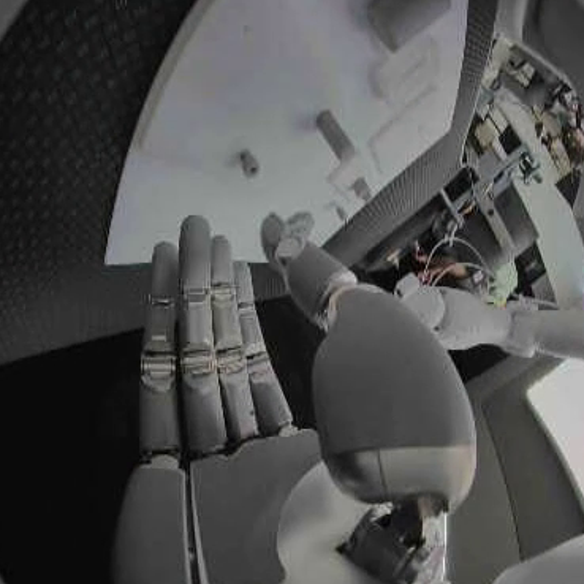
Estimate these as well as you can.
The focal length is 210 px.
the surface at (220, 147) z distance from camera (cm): 14.7
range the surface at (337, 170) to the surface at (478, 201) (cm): 126.3
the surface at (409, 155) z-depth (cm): 31.3
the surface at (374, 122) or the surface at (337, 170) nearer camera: surface at (374, 122)
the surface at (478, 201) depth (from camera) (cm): 91.7
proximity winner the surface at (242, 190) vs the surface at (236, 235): surface at (242, 190)
